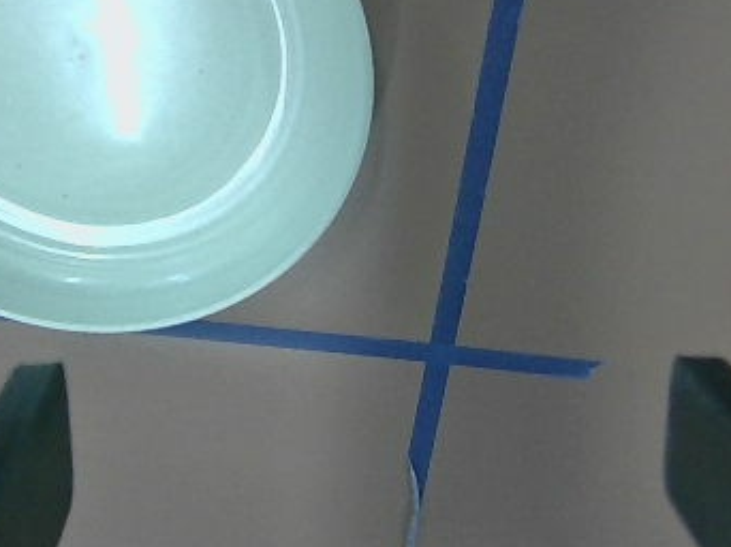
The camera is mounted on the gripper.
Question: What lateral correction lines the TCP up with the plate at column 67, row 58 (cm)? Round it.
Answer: left: 9

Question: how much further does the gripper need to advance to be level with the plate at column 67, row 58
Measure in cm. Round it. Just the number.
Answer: 18

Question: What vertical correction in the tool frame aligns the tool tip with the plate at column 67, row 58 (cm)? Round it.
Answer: up: 3

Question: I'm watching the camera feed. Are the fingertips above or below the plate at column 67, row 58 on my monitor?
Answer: below

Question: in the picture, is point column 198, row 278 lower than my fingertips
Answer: no

